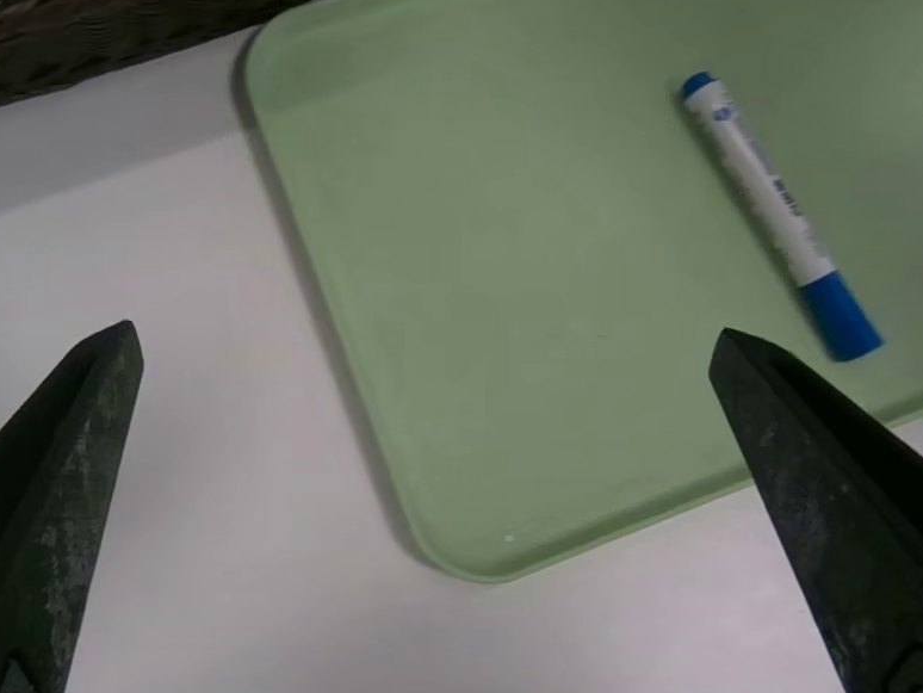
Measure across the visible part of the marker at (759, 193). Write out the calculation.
Actual size: about 14.5 cm
Endpoints: (688, 79), (862, 357)
Size in the image = sqrt((862 - 688)^2 + (357 - 79)^2) = 328 px
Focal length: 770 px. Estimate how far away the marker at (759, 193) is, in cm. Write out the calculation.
Depth = focal length * actual size / size in the image = 770 * 14.5 / 328 = 34.0 cm
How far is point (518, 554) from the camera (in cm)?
32.1
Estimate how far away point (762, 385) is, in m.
0.11
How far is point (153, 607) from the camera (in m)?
0.31
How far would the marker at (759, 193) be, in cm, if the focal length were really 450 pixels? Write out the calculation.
Depth = focal length * actual size / size in the image = 450 * 14.5 / 328 = 19.9 cm
